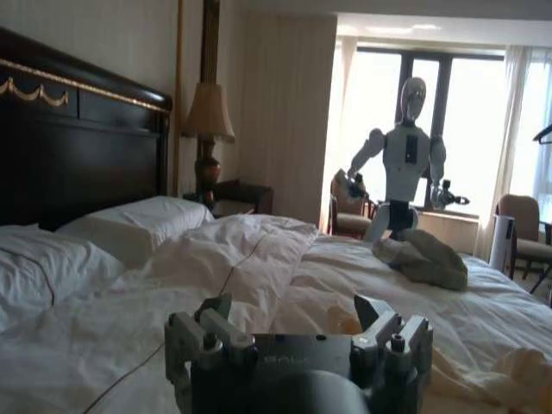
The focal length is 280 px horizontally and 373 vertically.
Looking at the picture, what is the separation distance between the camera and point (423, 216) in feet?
14.079

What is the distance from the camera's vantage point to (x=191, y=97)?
237.3 centimetres

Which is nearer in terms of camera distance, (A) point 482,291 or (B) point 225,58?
(A) point 482,291

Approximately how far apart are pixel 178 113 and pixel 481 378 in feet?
7.126

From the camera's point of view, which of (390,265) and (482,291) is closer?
(482,291)

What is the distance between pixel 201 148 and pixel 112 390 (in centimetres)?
214.9

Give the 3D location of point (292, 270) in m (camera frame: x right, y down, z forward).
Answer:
(0.049, 0.181, 1.117)

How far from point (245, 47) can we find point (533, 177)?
14.121 feet

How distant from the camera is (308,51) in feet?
11.643

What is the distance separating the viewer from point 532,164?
158.93 inches

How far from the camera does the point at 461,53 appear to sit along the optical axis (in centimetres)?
427.5

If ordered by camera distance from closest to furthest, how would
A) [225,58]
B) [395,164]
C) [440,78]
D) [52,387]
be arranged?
[52,387]
[395,164]
[225,58]
[440,78]

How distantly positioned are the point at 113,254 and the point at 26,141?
1.505 ft

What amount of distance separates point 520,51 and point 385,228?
3.803 m

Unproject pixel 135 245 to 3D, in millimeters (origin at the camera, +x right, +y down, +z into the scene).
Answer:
(-599, 111, 1158)

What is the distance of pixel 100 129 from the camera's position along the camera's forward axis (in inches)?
56.47

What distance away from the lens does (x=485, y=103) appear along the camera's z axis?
426.2cm

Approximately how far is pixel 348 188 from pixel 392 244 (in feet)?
1.265

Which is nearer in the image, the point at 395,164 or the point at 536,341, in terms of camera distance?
the point at 536,341

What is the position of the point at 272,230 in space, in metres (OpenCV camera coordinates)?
(-0.039, 0.083, 1.471)

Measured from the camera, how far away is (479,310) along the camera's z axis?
3.212 ft

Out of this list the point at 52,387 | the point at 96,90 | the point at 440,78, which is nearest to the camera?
the point at 52,387

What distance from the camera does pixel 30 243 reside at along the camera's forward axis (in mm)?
910
